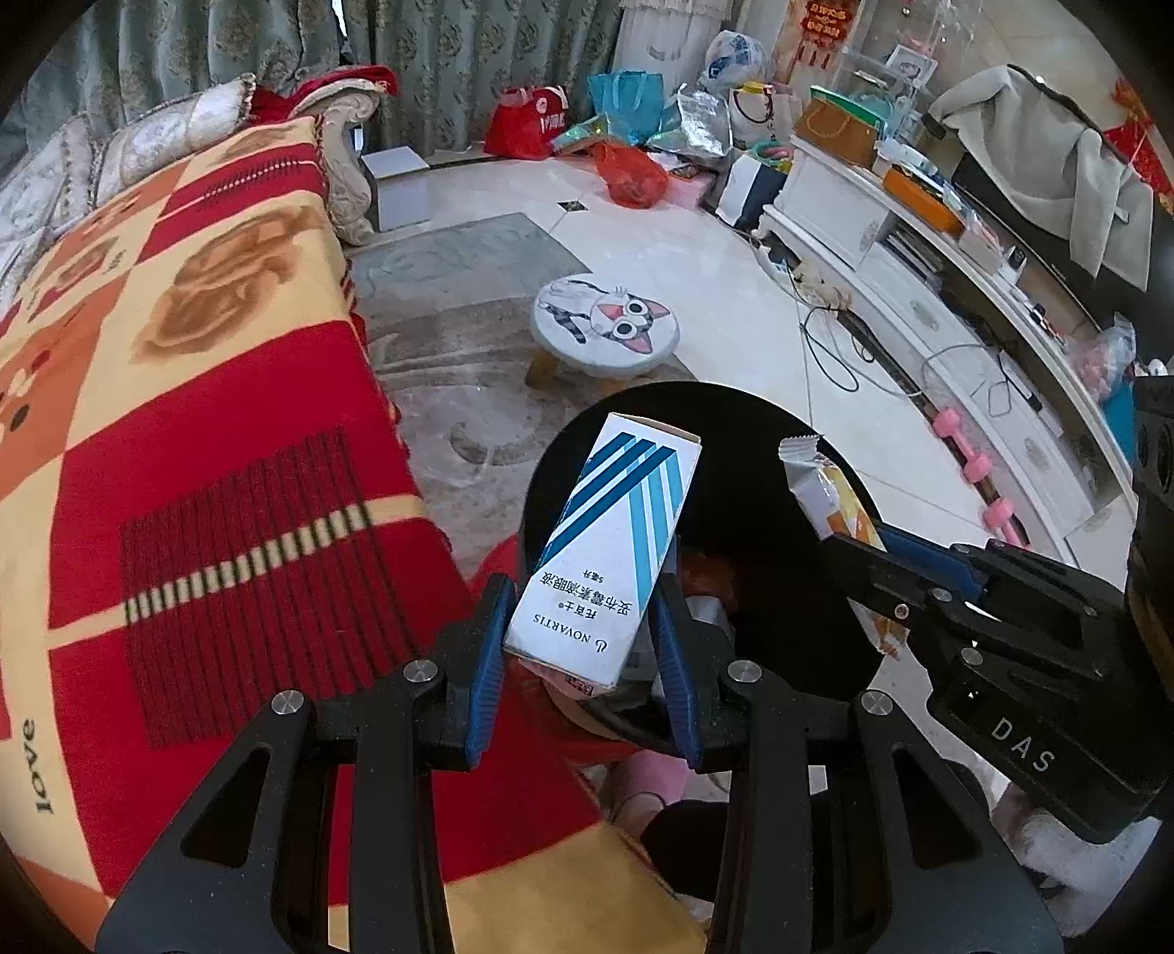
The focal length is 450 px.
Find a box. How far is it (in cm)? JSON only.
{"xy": [585, 601], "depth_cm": 10.3}
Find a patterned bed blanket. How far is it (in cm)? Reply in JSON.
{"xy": [218, 531], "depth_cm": 14.9}
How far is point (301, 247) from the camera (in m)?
0.261
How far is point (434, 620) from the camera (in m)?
0.151
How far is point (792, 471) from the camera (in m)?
0.145
